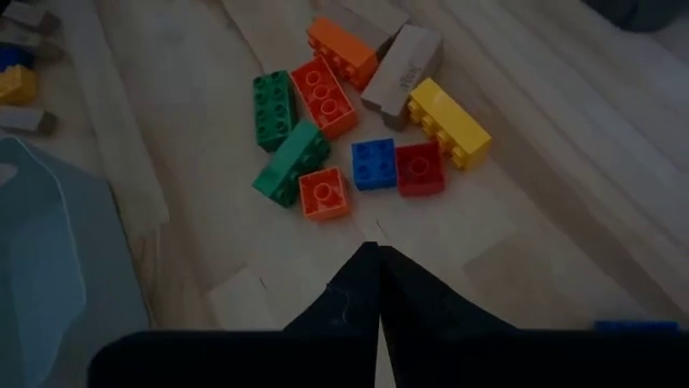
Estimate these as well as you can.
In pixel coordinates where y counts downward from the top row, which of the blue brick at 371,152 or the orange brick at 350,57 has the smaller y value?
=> the orange brick
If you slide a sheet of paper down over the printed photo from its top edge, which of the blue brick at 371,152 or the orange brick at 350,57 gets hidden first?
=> the orange brick
